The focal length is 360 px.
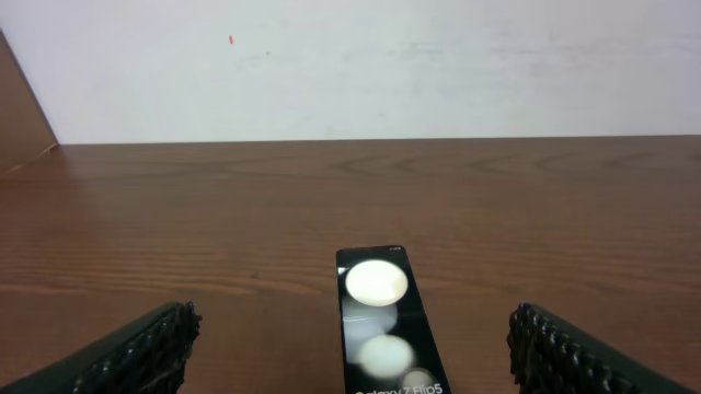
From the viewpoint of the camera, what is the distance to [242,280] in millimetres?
339

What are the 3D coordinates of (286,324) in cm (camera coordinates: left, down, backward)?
(5.5, 10.5, -29.4)

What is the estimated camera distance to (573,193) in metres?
0.451

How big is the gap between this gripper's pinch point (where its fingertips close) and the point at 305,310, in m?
0.225

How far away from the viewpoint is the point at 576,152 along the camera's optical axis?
0.550 meters

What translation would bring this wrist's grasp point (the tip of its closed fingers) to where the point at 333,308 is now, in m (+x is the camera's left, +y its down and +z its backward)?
(0.016, 0.062, -0.212)

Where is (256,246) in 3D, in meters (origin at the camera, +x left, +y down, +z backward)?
(0.103, 0.053, -0.381)

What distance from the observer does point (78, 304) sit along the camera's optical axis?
1.044 feet

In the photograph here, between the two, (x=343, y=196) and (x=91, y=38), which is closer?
(x=343, y=196)

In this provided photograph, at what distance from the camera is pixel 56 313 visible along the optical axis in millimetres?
310

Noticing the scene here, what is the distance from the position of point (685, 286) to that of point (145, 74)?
732 mm

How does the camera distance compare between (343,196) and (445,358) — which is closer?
(445,358)

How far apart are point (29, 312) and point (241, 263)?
184 millimetres

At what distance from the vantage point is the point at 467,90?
22.42 inches

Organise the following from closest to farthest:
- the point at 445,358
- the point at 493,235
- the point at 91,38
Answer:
the point at 445,358 < the point at 493,235 < the point at 91,38

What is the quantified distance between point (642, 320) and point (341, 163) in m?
0.388

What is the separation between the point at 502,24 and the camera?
1.699 ft

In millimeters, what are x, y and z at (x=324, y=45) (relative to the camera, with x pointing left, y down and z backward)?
(43, -230, -536)

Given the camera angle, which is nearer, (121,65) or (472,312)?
(472,312)

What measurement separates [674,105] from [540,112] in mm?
219

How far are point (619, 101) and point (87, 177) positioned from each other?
0.849 m

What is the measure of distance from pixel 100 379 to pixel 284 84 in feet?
1.808

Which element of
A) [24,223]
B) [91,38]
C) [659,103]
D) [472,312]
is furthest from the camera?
[659,103]

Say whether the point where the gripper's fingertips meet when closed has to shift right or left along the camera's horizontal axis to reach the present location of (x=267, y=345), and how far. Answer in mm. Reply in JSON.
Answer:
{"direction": "left", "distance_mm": 66}

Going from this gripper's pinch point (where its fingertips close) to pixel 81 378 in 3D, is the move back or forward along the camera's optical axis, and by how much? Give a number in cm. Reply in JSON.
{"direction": "back", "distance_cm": 3.4}

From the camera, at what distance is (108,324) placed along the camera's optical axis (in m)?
0.299

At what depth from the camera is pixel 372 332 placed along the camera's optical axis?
0.277 m
